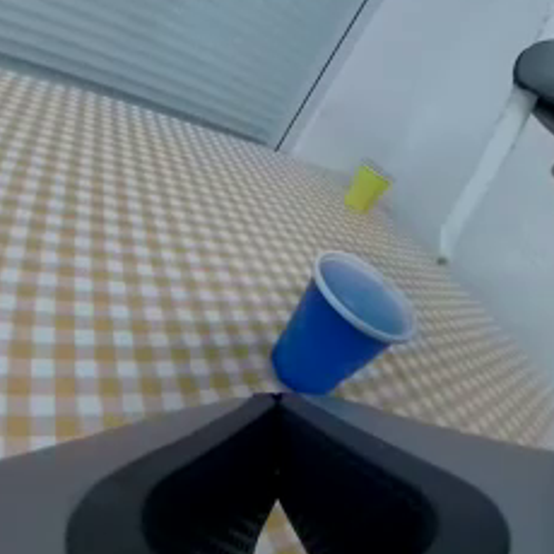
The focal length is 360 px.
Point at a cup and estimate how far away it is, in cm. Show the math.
Position in the image: (343, 323)
Endpoints: (295, 309), (381, 352)
Size in pixels = √((381 − 295)² + (352 − 309)²) = 96 px
True size ≈ 5.4 cm
Depth = focal length × true size ÷ size in pixels = 360 × 5.4 ÷ 96 = 20.3 cm
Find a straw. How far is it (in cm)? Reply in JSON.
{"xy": [482, 179], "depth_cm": 16.3}
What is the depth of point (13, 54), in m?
0.404
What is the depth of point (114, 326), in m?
0.192
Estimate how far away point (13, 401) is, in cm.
12.9
